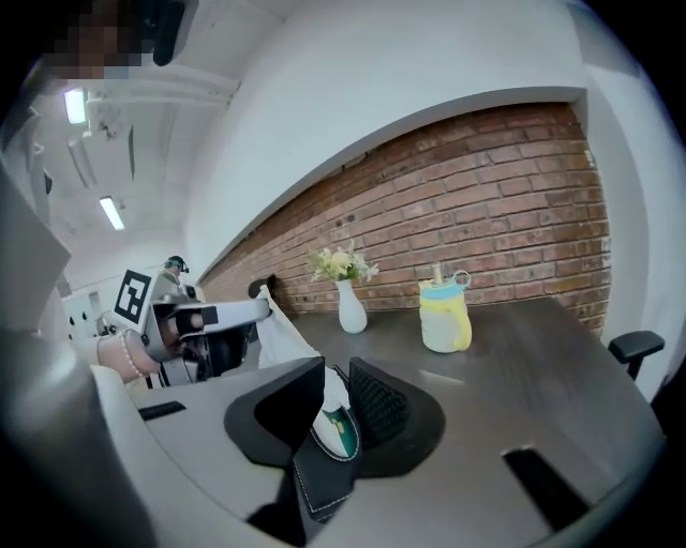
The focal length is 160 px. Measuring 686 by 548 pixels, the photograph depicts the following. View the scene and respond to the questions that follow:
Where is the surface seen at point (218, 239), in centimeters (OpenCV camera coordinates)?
(-124.1, -38.8, 137.5)

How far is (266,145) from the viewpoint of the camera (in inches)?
28.37

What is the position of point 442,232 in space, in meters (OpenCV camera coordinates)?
(0.366, -0.164, 0.522)

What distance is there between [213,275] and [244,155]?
2001 millimetres

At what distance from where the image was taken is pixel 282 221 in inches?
37.90

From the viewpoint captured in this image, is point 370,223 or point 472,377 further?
point 370,223

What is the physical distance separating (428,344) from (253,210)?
3.698ft

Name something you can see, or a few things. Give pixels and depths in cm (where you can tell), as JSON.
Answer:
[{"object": "yellow cup", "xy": [443, 316], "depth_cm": 32.4}, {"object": "flat black leather tissue box", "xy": [326, 472]}, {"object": "white vase", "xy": [351, 309], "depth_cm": 58.1}, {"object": "thin white paper tissue", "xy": [280, 338], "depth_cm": 16.5}]

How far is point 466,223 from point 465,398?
0.530 meters

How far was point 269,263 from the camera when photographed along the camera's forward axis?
114.8 cm

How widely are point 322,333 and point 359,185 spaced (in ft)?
2.159

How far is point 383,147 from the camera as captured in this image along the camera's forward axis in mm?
544

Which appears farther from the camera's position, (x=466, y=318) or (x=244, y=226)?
(x=244, y=226)

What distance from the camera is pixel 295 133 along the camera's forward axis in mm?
601

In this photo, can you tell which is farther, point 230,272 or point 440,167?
point 230,272

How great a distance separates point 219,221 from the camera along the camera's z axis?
4.176ft

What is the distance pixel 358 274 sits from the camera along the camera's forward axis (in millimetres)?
531

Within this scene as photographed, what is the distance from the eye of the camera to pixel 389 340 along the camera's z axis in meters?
0.478
